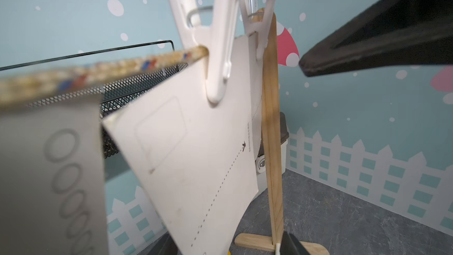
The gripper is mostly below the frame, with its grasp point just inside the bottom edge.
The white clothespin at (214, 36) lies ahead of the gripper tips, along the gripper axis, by 0.02 metres.
